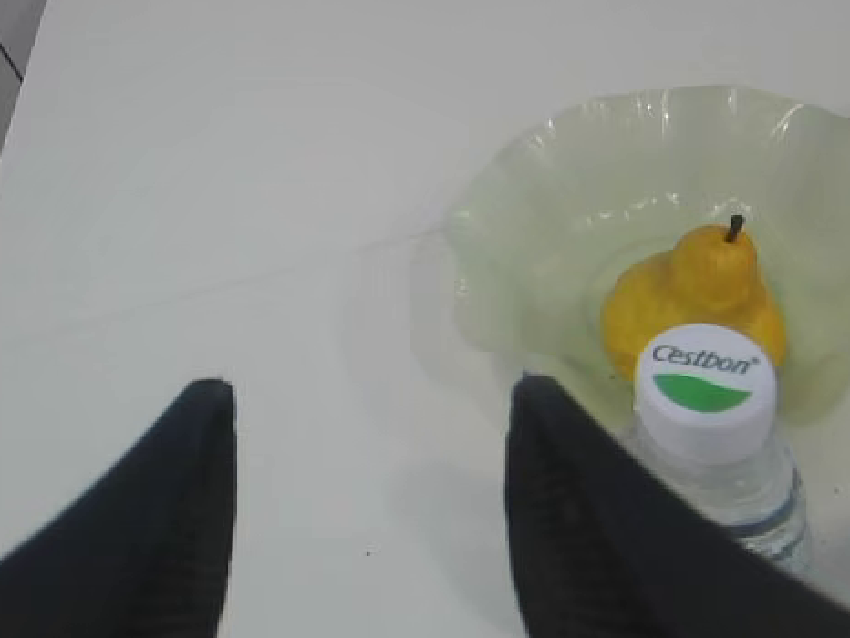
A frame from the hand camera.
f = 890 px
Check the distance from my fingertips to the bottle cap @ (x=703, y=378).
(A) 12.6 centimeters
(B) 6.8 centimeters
A
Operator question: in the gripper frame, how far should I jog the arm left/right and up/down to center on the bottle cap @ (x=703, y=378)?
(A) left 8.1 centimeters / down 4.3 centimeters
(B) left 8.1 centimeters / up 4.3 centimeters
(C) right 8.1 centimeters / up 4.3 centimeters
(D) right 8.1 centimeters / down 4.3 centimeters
D
